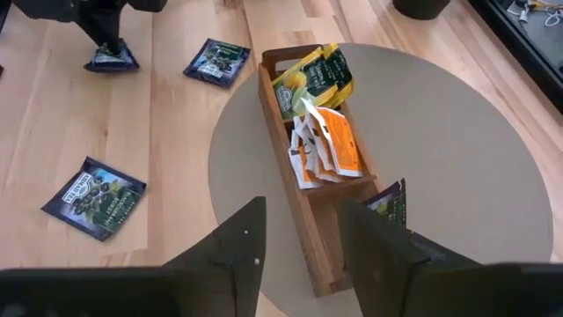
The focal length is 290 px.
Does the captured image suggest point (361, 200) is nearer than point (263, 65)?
Yes

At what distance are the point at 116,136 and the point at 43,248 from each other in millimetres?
127

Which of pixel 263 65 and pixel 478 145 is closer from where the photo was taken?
pixel 263 65

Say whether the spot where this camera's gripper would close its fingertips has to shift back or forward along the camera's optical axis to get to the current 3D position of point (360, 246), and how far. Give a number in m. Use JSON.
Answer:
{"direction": "back", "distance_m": 0.024}

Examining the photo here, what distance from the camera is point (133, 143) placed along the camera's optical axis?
316 mm

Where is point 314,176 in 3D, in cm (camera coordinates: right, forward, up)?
(3.1, 24.9, -1.4)

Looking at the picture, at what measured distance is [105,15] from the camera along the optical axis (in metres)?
0.313

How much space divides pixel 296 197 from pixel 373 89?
0.207 meters

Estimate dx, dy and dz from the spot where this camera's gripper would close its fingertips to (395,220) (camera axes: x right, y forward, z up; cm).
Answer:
(7.6, 10.2, -2.6)

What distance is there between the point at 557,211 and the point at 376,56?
0.916 feet

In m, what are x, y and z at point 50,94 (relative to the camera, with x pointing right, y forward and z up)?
(-0.276, 0.341, 0.079)

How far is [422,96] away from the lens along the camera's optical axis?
37.5cm

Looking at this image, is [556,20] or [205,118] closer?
[205,118]

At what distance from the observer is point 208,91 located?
35.7 centimetres

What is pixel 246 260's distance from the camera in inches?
2.59

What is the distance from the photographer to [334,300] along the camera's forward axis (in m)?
0.252

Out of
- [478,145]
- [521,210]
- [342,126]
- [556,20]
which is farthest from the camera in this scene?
[556,20]

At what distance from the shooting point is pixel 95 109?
0.334 m

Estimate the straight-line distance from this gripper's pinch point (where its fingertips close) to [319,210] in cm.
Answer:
17.6

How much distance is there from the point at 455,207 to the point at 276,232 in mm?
193

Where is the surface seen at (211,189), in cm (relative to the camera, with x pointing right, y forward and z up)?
(-7.0, 29.5, -3.1)

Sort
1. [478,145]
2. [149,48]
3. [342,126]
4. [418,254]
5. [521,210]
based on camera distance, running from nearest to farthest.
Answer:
1. [418,254]
2. [342,126]
3. [521,210]
4. [478,145]
5. [149,48]

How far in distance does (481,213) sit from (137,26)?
498 millimetres

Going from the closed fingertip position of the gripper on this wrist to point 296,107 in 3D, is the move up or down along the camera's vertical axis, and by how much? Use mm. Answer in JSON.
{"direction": "up", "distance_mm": 74}

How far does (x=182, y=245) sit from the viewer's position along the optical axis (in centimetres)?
26.7

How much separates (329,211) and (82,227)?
23.6 cm

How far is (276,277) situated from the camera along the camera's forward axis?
258mm
